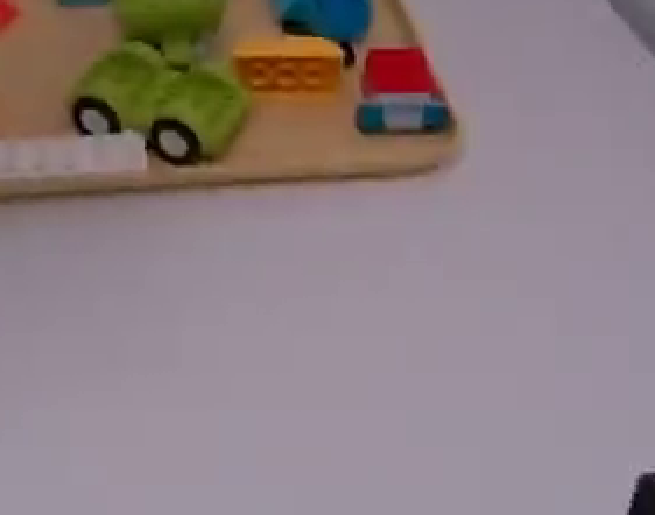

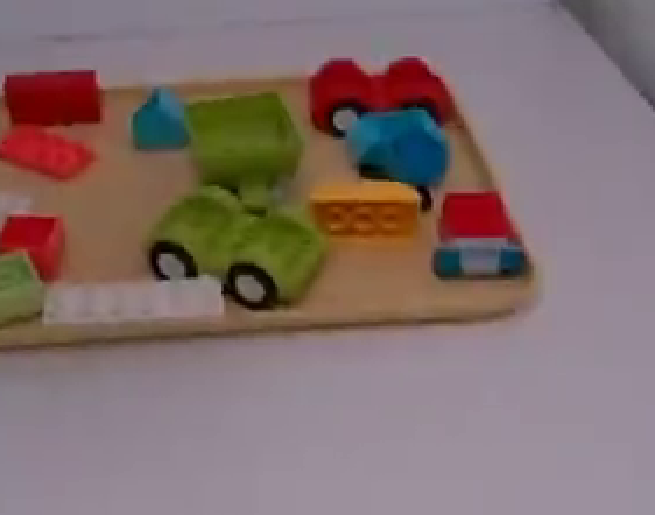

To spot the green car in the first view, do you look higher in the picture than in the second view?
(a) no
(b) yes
b
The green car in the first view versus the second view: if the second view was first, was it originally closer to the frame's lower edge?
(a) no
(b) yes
b
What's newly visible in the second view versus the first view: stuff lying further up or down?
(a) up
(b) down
a
